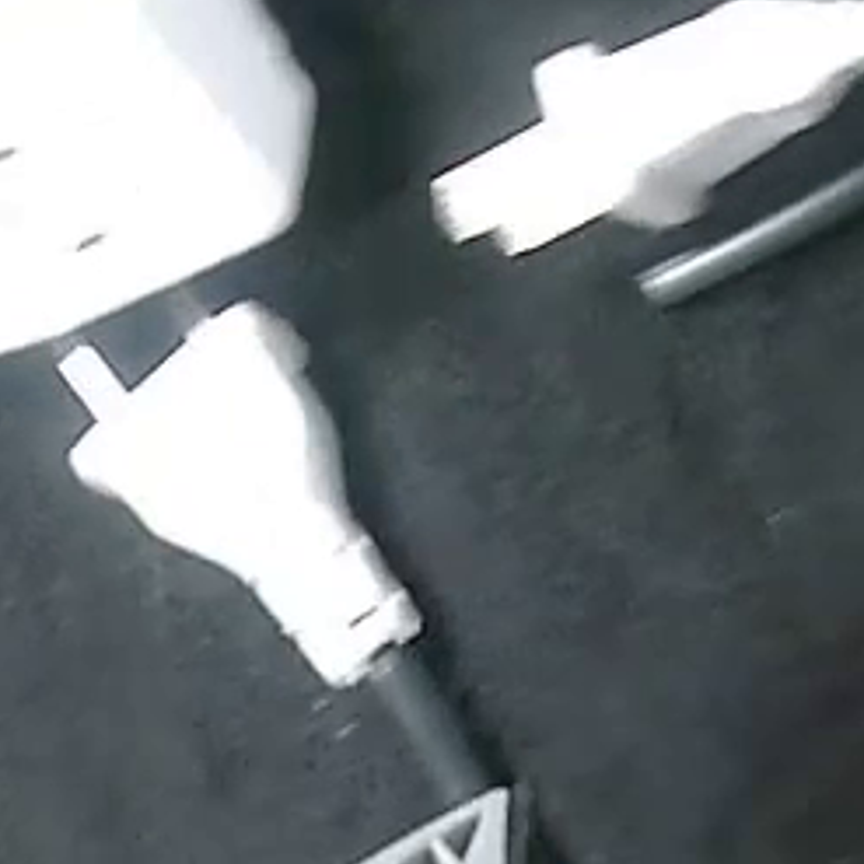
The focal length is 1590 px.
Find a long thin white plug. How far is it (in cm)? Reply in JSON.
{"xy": [694, 92], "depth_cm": 14.7}
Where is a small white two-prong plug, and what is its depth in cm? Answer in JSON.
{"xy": [239, 477], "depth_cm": 16.6}
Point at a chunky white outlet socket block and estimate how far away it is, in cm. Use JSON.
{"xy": [29, 110], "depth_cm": 15.4}
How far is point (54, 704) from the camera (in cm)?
18.0
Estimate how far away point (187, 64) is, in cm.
15.5
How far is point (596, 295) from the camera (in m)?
0.165
